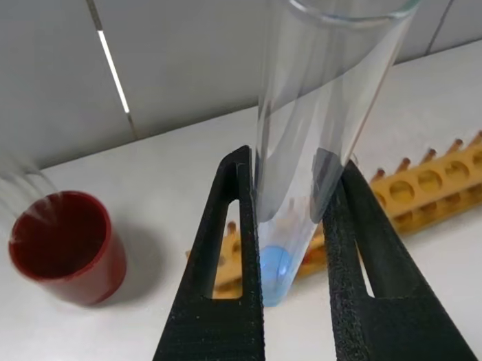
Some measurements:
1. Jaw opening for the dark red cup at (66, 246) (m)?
The dark red cup at (66, 246): about 0.105 m.
